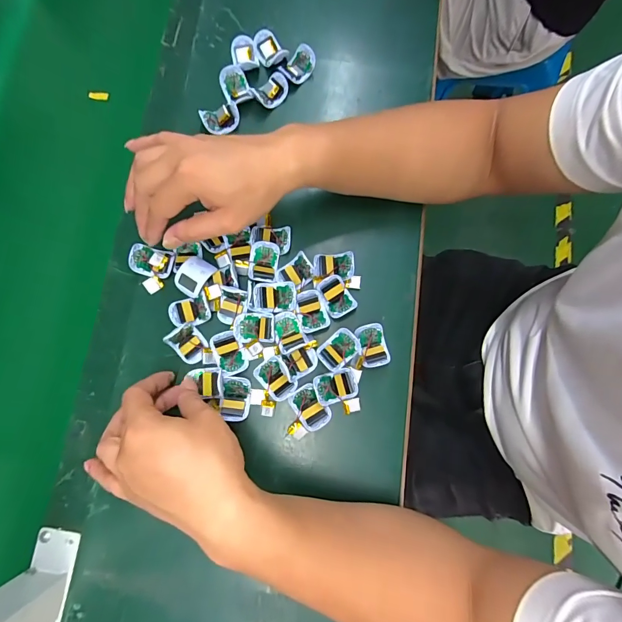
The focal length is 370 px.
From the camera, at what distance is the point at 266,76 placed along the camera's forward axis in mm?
453

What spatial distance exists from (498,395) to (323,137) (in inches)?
13.36

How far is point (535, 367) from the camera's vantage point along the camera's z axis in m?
0.37

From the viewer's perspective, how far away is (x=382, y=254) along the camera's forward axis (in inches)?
16.00

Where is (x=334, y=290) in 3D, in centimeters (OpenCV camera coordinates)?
(2.5, -2.1, 38.6)

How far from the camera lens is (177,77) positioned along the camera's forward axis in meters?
0.45

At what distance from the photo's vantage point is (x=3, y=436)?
0.50 meters

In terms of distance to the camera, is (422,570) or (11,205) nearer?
(422,570)

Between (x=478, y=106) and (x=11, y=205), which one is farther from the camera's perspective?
(x=11, y=205)

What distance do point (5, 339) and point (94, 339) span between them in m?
0.29

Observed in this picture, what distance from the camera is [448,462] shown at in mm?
484

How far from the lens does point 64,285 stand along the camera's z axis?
600mm

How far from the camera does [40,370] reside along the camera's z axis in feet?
1.85

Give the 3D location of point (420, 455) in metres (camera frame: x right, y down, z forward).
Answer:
(0.145, 0.192, 0.490)

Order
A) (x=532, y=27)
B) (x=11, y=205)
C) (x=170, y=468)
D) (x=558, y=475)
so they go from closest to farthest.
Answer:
(x=170, y=468) → (x=558, y=475) → (x=11, y=205) → (x=532, y=27)

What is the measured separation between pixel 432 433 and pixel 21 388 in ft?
1.94

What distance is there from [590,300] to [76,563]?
1.646 feet

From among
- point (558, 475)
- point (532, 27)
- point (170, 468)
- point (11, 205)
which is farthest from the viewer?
point (532, 27)

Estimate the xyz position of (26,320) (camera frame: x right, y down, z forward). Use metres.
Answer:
(-0.439, 0.015, 0.570)

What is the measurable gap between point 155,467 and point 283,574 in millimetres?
117

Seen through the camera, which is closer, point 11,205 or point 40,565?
point 40,565

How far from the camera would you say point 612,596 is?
0.24 m

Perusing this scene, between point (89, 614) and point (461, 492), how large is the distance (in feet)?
1.40
